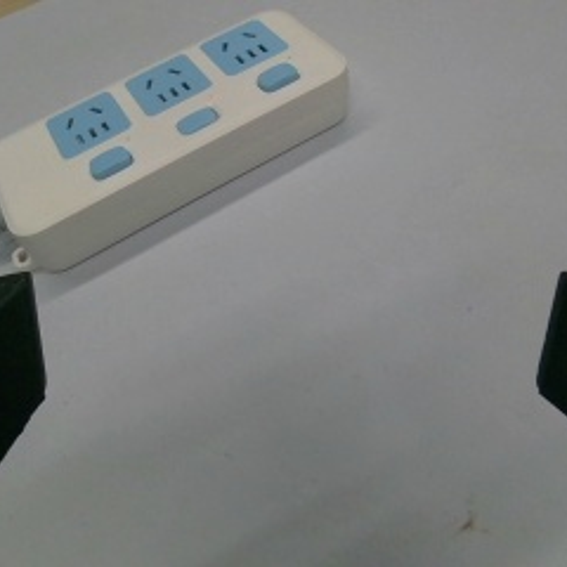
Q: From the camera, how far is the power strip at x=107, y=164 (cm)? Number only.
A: 21.4
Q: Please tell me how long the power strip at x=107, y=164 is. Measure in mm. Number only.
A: 163
